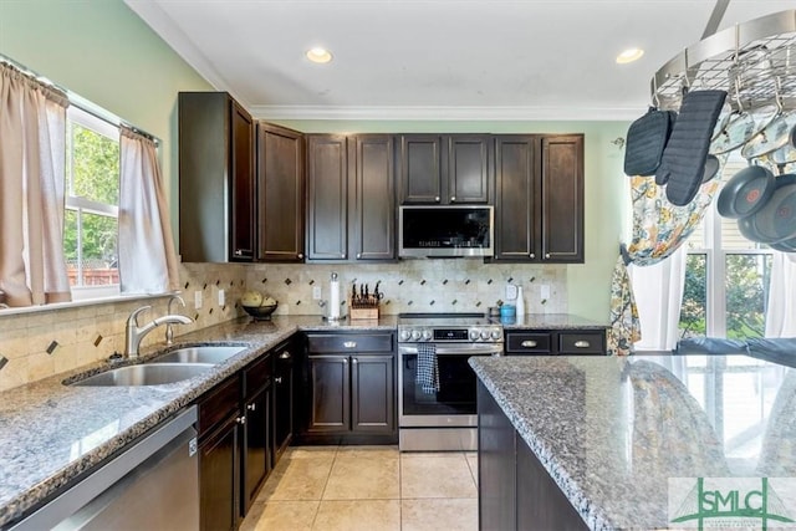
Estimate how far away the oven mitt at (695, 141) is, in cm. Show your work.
Opposite edges: (710, 89), (672, 204)
Physical size ≈ 33.8 cm
Apparent size = √((710 - 672)² + (204 - 89)²) = 121 px
Focal length ≈ 390 px
Distance from the camera = focal length × physical size / apparent size = 390 × 33.8 / 121 = 108.9 cm
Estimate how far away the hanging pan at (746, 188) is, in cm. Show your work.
Opposite edges: (768, 168), (722, 217)
Physical size ≈ 25.6 cm
Apparent size = √((768 - 722)² + (217 - 168)²) = 67 px
Distance from the camera = focal length × physical size / apparent size = 390 × 25.6 / 67 = 149.0 cm
